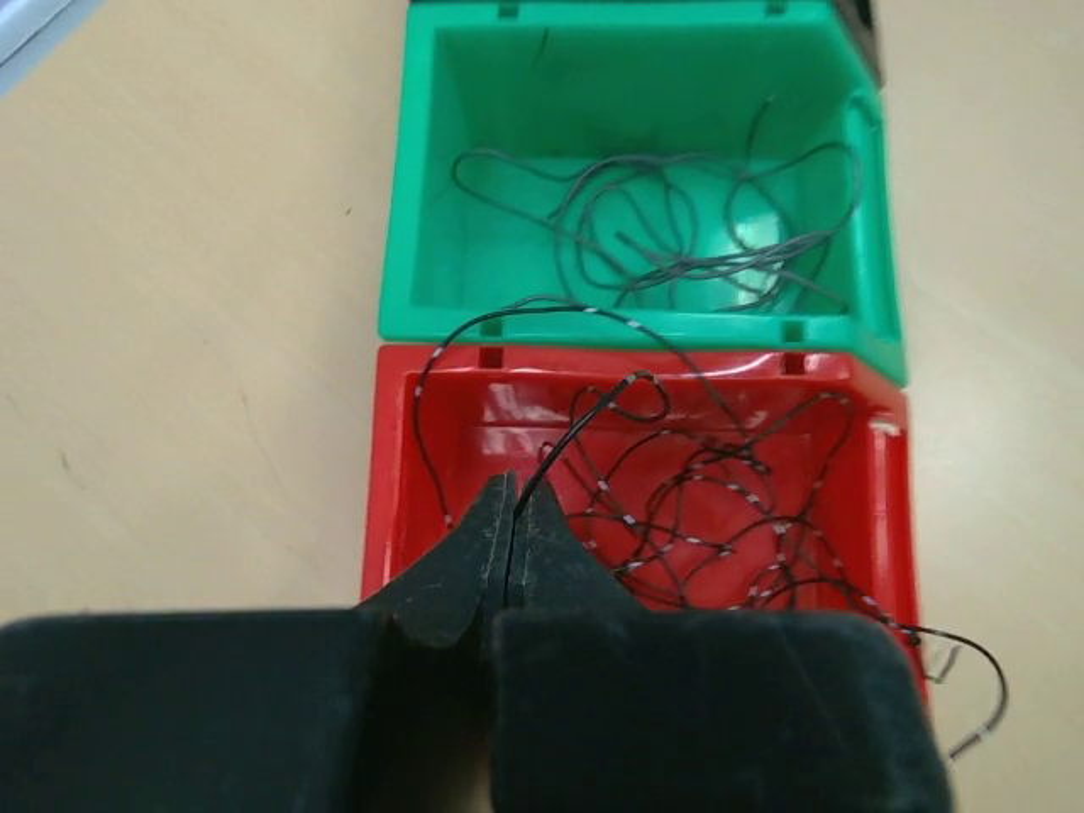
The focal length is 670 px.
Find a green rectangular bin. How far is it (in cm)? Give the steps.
Location: (754, 83)
Edge pixels: (398, 153), (886, 194)
Size in the image = √((886 - 398)² + (194 - 153)²) = 490 px
Actual size ≈ 17.2 cm
Depth = focal length × actual size / size in the image = 670 × 17.2 / 490 = 23.5 cm
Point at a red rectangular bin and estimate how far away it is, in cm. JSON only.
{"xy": [495, 402], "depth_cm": 22.6}
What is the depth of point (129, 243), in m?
0.293
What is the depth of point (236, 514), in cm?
26.8
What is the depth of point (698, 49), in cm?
22.4
